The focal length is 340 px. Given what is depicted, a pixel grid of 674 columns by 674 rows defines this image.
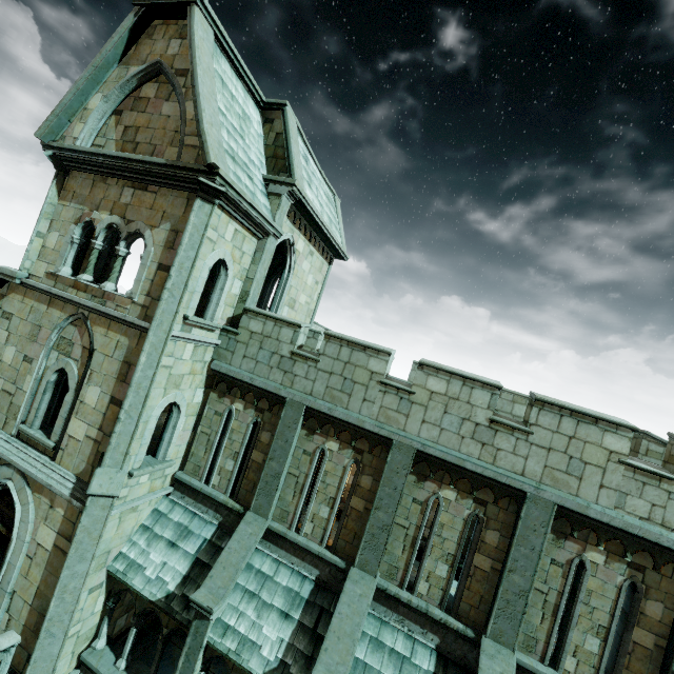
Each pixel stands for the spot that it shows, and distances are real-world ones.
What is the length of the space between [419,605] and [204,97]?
13494 mm

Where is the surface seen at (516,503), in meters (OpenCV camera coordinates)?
(4.22, 3.93, 7.93)

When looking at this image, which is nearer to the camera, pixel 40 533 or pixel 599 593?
pixel 599 593

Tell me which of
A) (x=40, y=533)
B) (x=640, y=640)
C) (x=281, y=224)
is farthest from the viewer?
(x=281, y=224)

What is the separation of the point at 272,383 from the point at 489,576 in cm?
724

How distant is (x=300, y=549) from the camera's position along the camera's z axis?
9141mm

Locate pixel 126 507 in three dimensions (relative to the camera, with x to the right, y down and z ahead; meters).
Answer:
(-5.61, 4.54, 9.00)

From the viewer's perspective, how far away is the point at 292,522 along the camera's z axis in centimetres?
943

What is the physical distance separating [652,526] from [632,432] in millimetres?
1915

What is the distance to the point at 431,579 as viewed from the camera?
8258 millimetres

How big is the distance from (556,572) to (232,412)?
30.0 ft

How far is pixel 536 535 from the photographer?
7.56 metres

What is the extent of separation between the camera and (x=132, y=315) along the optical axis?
29.2ft

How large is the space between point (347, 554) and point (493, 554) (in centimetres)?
361

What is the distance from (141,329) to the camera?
8.69m

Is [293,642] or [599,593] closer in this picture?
[599,593]

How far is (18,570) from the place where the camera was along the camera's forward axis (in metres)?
8.48

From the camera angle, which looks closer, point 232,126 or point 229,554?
point 229,554

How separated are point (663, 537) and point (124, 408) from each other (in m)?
12.3

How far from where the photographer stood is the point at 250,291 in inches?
433

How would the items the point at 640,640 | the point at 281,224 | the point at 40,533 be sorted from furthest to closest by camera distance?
the point at 281,224
the point at 40,533
the point at 640,640

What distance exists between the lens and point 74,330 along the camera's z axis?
9539 mm

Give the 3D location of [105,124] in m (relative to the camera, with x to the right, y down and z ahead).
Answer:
(-6.99, -6.42, 10.20)
